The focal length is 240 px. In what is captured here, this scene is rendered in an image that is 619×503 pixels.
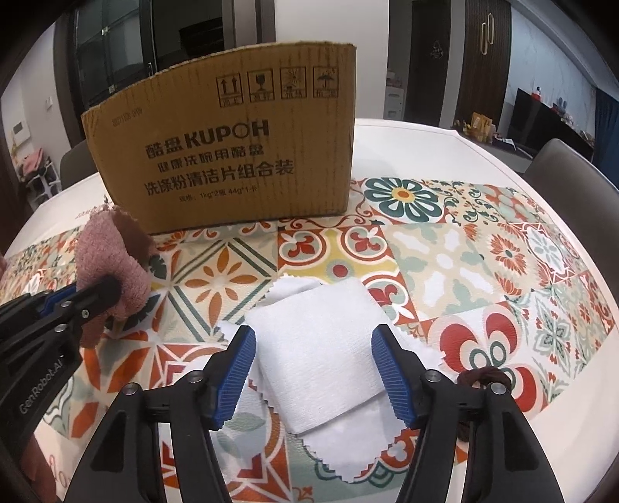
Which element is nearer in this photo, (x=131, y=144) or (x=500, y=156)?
(x=131, y=144)

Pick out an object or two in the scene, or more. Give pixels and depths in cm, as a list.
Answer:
- round table (426, 147): 36.7 cm
- folded white cloth (321, 348): 12.4 cm

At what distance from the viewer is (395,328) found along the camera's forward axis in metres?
0.138

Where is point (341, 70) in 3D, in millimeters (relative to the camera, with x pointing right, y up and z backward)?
(18, 129, -117)

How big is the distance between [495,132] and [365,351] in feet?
9.285

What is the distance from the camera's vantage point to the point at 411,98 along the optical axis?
245.6 cm

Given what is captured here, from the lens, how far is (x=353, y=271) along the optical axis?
17.4cm

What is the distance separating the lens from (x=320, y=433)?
0.333 feet

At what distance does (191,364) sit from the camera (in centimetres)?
12.6

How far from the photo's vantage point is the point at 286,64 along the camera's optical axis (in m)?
0.111

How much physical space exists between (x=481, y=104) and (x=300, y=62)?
2.756 meters

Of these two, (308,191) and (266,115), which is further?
(308,191)

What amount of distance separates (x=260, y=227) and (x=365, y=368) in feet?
0.491

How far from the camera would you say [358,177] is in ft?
0.891

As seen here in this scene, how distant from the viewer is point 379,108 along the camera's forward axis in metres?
1.114

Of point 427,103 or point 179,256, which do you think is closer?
point 179,256

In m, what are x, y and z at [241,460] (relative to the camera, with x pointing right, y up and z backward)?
(-0.037, -0.102, -0.090)

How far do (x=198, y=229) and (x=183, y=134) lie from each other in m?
0.098
